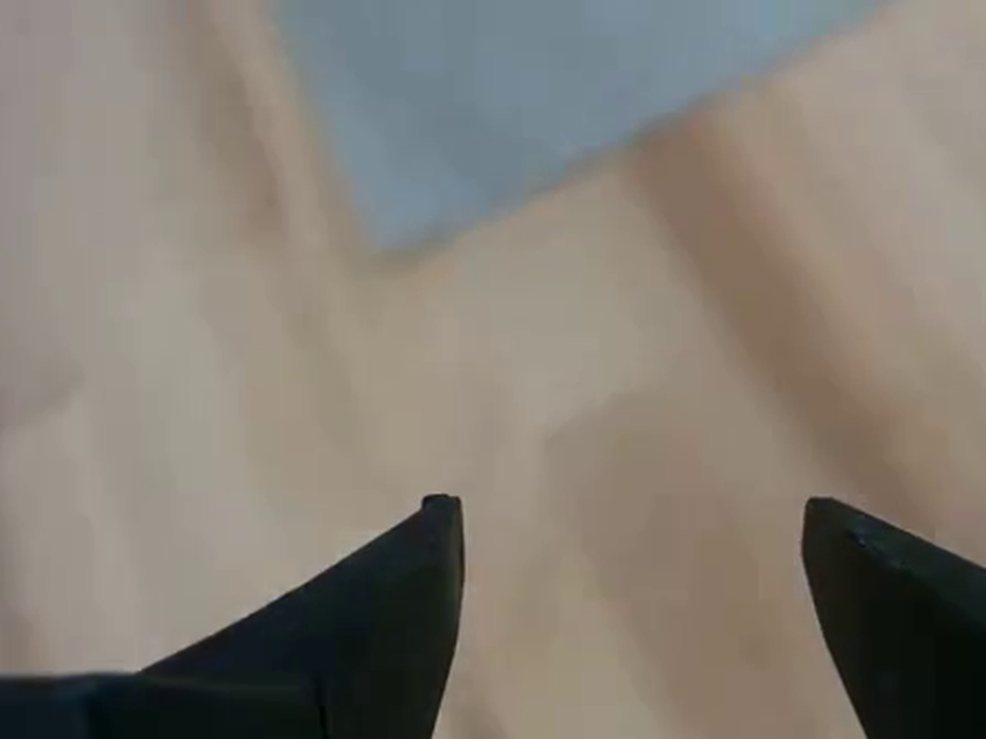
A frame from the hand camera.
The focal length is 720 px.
Q: Vertically, in the gripper's view, how far is the grey cloth at (x=473, y=91) from the jaws' center line?
A: Roughly 6.9cm up.
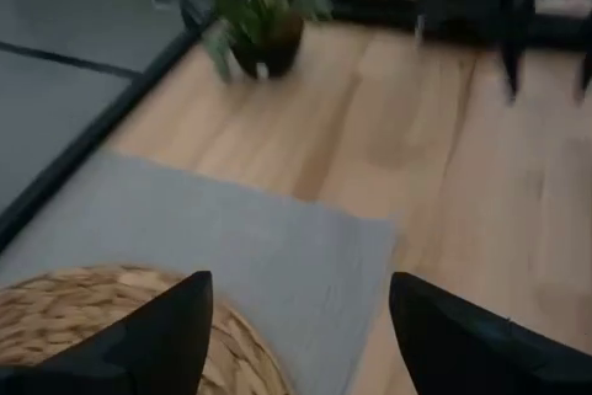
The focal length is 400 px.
Q: Vertically, in the gripper's view, how far is the basket at (x=16, y=326) from the jaws' center line?
A: Roughly 14.1cm down.
